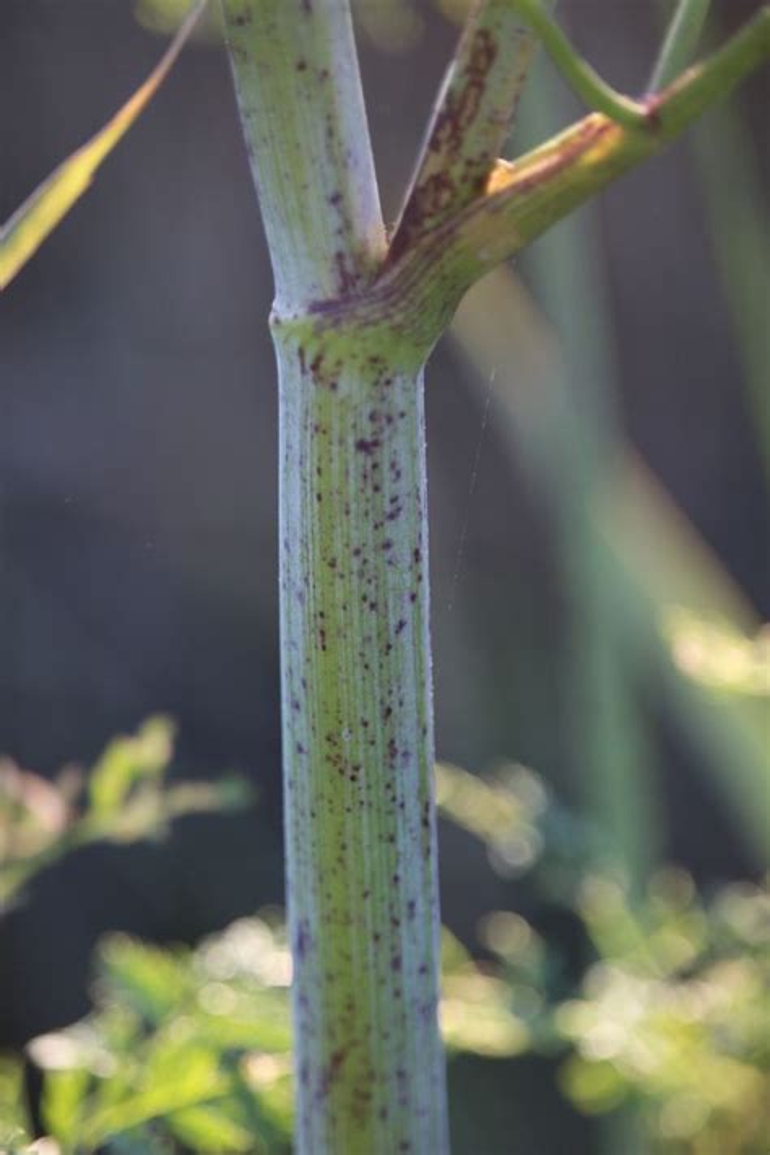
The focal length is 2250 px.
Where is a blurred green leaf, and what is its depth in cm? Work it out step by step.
Pixel: (130, 765)
Edge pixels: (91, 808), (169, 720)
Span in pixels = √((169 - 91)² + (808 - 720)²) = 118 px
Actual span ≈ 2.6 cm
Distance from the camera = focal length · actual span / span in pixels = 2250 · 2.6 / 118 = 49.6 cm
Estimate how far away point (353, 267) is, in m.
0.367
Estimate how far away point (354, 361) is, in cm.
36.6
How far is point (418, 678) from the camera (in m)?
0.375
